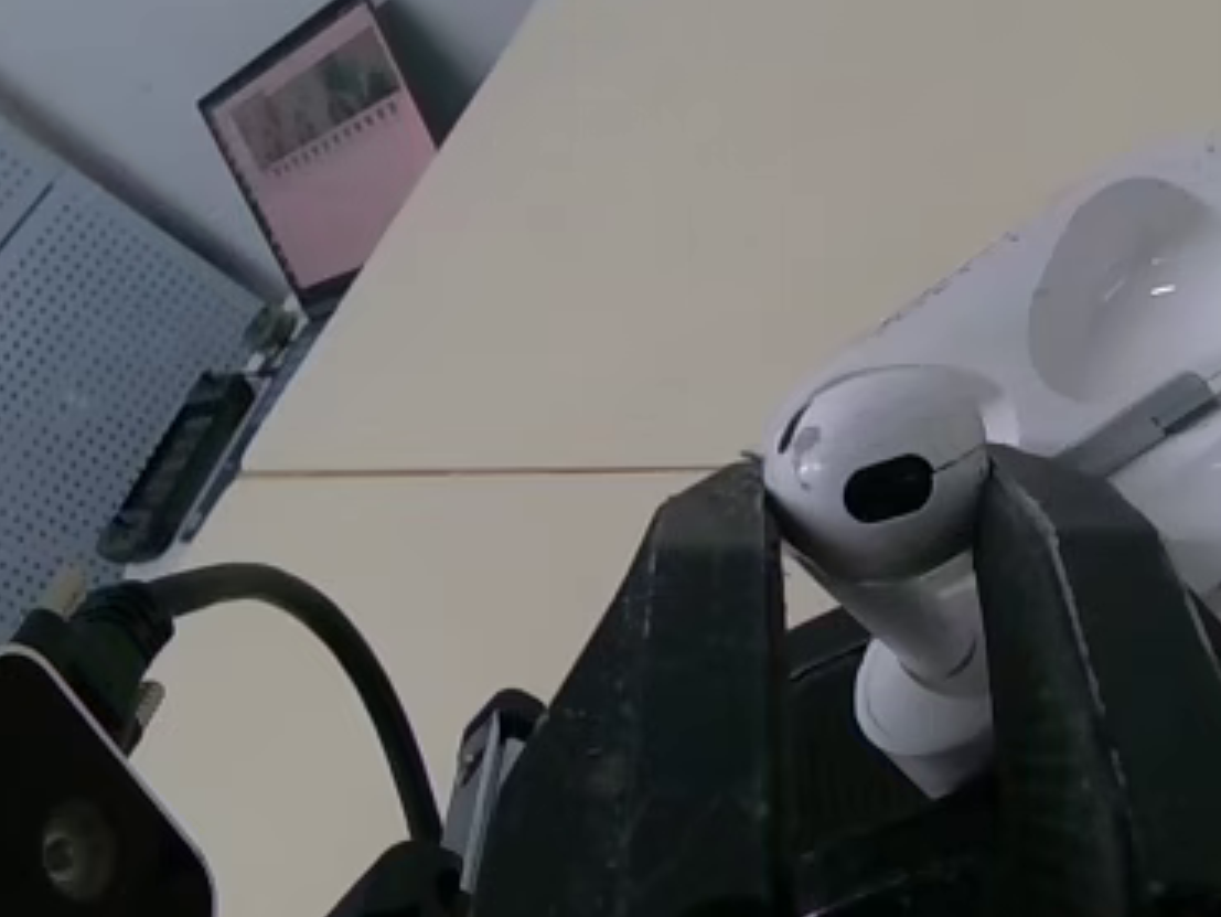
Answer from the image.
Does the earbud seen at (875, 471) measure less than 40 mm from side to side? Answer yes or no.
Yes.
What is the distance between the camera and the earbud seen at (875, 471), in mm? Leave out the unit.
94
